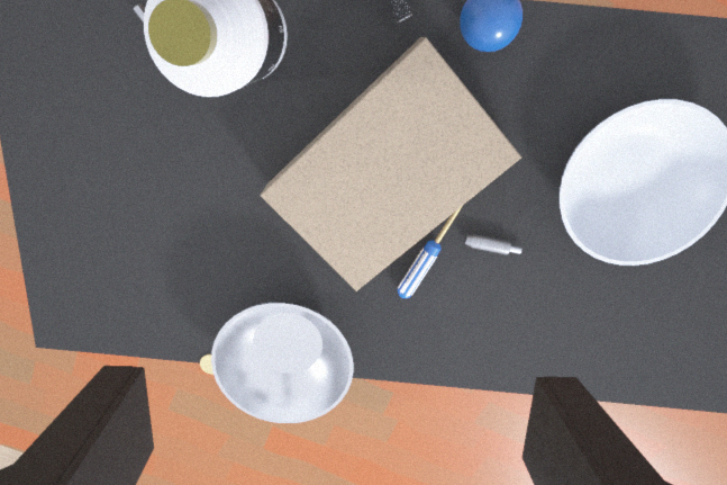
Question: If I'm the end effector, what's the offset to the ball from my fingertips?
Answer: right 9.3 centimeters, up 10.3 centimeters, forward 26.1 centimeters

Question: How far ahead of the fingertips, in the direction they point, is the box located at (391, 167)?
Answer: 27.2 centimeters

Question: Tell me the horizontal and vertical moves to align the end effector with the box.
Answer: right 3.5 centimeters, up 1.0 centimeters

Question: Is the bowl located at (647, 181) at a distance of less than 84 centimeters from the tips of the gripper fingers?
Answer: yes

Question: How much more must the gripper move forward for its fingers to be level with the spot at pixel (329, 28)?
Answer: 30.4 centimeters

